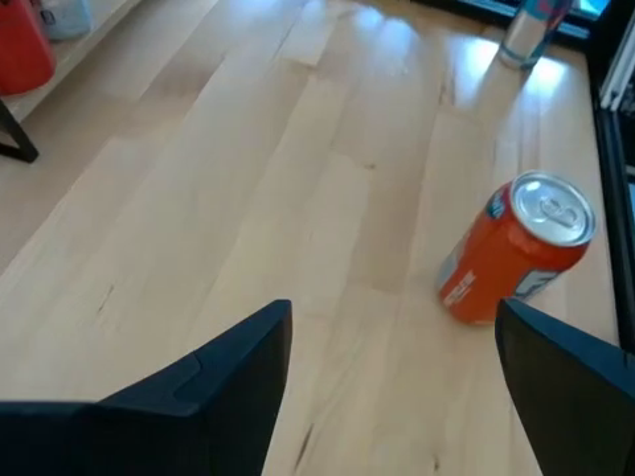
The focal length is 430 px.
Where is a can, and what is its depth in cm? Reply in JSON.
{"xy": [524, 242], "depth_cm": 24.8}
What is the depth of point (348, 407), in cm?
29.3
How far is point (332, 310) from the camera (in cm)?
32.8
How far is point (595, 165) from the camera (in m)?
0.468
